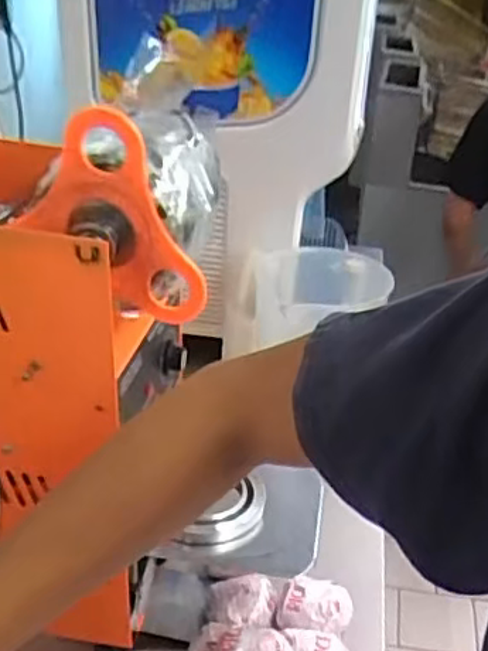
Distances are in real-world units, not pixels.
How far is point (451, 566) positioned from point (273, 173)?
95.0 cm

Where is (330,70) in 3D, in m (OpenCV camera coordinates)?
(0.126, -0.360, 1.186)

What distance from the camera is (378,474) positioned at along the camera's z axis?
0.38 metres

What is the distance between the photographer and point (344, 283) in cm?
121.7

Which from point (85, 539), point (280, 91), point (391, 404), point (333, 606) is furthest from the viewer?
point (280, 91)

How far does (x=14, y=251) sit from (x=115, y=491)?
243 mm

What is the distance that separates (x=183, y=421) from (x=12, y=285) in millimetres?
237

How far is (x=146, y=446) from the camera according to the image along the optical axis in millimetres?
441

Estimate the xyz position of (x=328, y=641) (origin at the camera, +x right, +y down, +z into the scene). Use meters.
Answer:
(0.088, 0.332, 0.795)

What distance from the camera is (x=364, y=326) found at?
39.6cm

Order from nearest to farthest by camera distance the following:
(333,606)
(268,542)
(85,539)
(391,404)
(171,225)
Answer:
1. (391,404)
2. (85,539)
3. (171,225)
4. (268,542)
5. (333,606)

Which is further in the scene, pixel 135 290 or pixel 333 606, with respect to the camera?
pixel 333 606

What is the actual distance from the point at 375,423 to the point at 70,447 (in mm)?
386

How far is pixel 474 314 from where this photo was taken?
1.096 ft

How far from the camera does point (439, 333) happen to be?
1.132 ft

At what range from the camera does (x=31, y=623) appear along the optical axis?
17.04 inches

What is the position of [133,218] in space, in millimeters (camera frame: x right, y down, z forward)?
(-81, -77, 617)

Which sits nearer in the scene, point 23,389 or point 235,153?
point 23,389

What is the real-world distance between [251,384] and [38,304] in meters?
0.25

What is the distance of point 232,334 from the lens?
53.95 inches

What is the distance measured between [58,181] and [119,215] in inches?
1.98

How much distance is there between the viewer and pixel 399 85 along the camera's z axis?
7.391ft

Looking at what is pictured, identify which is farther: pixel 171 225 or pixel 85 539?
pixel 171 225
